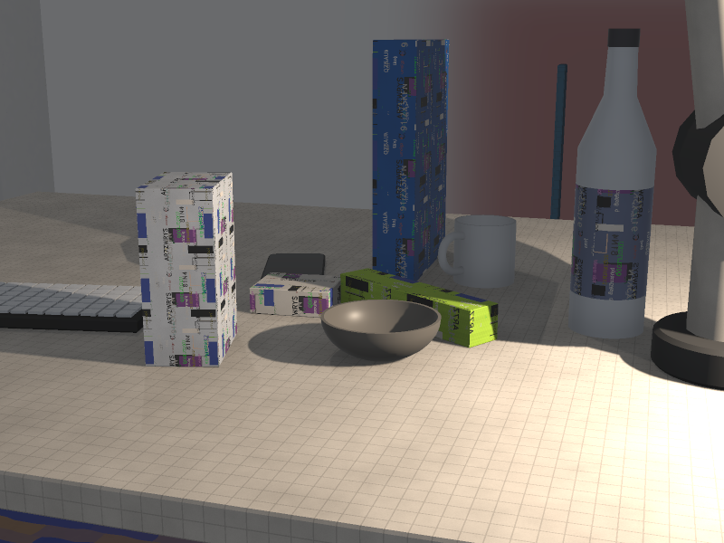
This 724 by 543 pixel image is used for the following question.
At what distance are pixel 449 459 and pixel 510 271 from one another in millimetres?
505

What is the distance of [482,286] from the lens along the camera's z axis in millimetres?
1146

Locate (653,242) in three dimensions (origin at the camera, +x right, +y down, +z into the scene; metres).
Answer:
(0.428, -0.043, 1.400)

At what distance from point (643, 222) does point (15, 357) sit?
617 mm

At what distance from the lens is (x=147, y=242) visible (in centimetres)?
84.7

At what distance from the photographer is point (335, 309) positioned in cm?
93.4

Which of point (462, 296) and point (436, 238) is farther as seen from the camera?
point (436, 238)

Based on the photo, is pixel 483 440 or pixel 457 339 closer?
pixel 483 440

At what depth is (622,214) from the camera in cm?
92.4

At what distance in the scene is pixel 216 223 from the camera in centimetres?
85.6

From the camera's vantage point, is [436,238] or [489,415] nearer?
[489,415]

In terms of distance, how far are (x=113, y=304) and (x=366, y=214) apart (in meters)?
0.677

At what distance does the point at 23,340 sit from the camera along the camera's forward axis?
0.950m

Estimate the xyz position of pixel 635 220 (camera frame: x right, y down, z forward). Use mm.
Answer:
(266, -50, 928)

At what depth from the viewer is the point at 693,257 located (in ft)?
2.790

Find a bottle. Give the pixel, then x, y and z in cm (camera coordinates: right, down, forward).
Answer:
[614, 204], at (24.4, -6.4, 92.3)

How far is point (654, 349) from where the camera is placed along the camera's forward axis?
0.871 metres

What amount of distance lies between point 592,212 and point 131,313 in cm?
47.6
